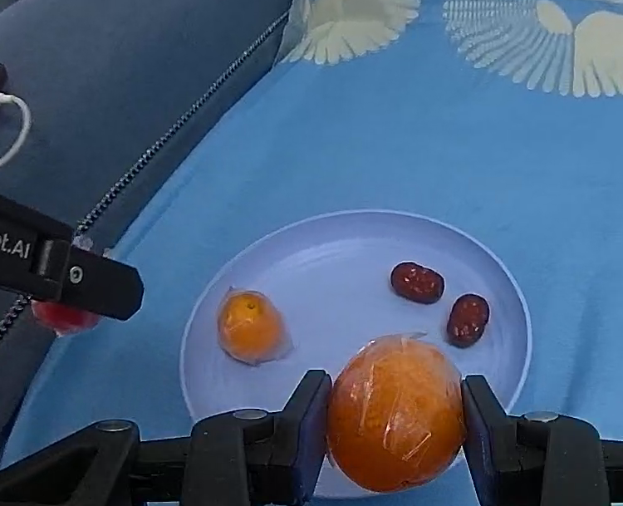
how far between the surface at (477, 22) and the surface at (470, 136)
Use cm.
18.5
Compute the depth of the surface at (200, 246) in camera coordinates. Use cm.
45.1
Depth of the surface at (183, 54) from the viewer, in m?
0.513
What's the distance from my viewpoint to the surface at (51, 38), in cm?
43.5
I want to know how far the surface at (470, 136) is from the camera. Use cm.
49.6
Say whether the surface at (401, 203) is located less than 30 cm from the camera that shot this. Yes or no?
no
